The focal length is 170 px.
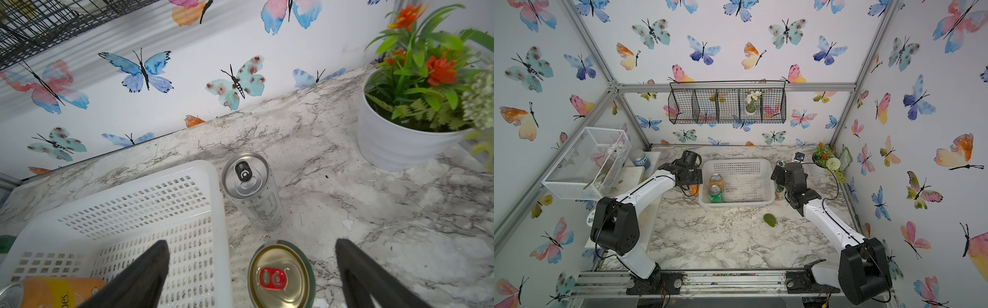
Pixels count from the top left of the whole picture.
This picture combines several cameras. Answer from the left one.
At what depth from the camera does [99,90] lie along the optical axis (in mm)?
401

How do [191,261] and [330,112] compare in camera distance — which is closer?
[191,261]

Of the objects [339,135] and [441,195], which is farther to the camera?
[339,135]

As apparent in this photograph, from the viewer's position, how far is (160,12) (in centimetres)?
31.8

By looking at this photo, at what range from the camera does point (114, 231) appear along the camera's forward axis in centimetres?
33.1

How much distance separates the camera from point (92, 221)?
30.7 cm

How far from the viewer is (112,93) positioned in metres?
0.41

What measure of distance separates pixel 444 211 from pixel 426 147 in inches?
4.21

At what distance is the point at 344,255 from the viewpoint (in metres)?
0.09

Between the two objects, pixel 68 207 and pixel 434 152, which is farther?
pixel 68 207

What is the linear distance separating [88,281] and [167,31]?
0.43m

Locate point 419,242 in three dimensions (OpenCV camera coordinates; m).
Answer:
(0.229, 0.112, 0.230)

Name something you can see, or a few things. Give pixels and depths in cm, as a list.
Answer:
- gold-topped dark green can (281, 274): 15.7 cm

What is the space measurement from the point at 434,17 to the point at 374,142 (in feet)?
0.45

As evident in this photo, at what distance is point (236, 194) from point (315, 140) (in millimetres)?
240

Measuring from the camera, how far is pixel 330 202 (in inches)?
11.22

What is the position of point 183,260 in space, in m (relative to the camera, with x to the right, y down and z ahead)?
(-0.111, 0.170, 0.293)

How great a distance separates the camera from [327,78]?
447mm
